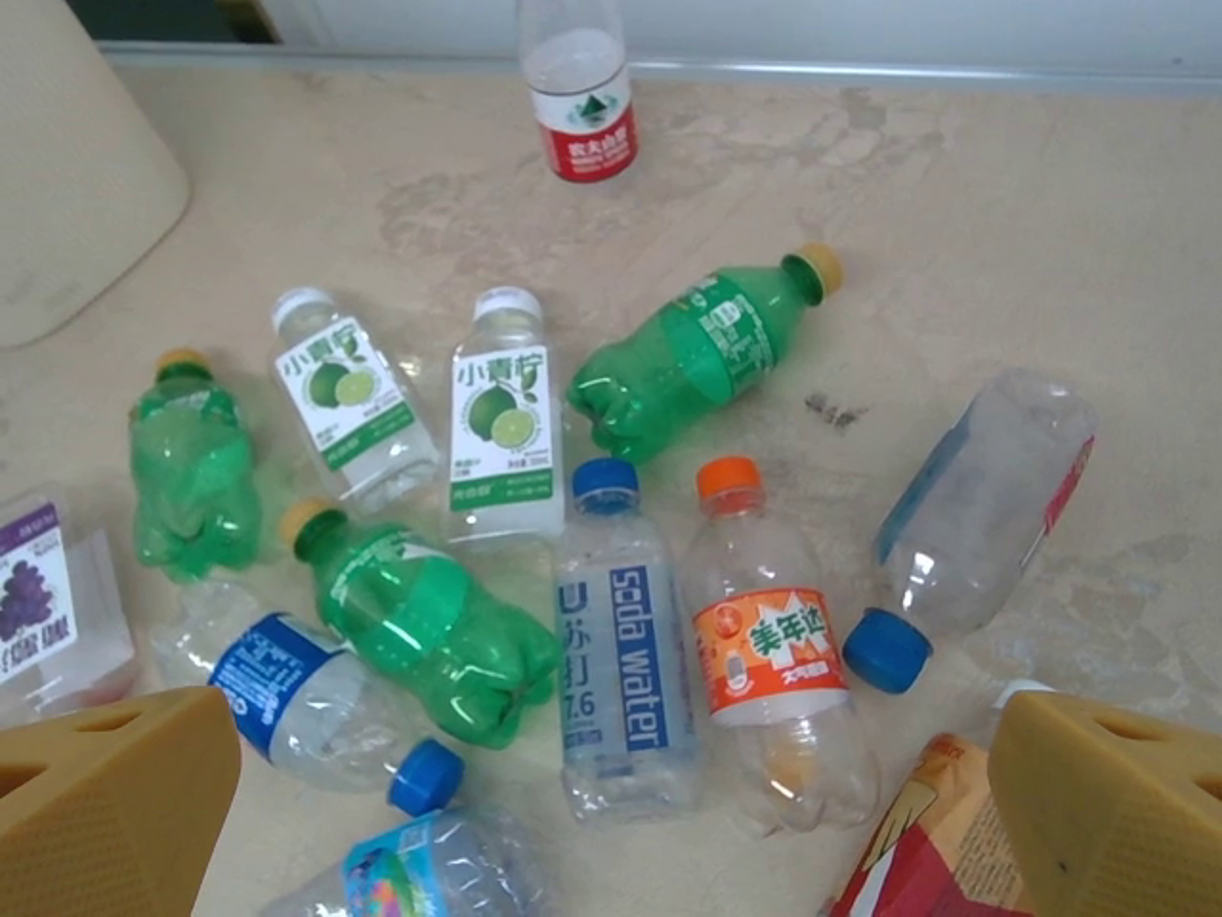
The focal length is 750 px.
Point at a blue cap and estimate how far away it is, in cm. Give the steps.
Position in the image: (888, 650)
Edges: (866, 681), (906, 621)
Span in pixels = sqrt((906 - 866)^2 + (681 - 621)^2) = 72 px
Actual span ≈ 3.0 cm
Depth = focal length * actual span / span in pixels = 750 * 3.0 / 72 = 31.2 cm
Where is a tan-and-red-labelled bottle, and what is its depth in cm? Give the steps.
Position in the image: (569, 39)
Edges: (531, 94), (629, 80)
Span in pixels = sqrt((629 - 531)^2 + (94 - 80)^2) = 99 px
Actual span ≈ 5.9 cm
Depth = focal length * actual span / span in pixels = 750 * 5.9 / 99 = 44.7 cm
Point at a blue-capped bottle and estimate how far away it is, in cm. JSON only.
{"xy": [625, 705], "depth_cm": 29.2}
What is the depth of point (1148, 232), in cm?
42.6
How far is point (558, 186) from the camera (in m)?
0.527
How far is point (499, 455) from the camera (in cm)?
37.9
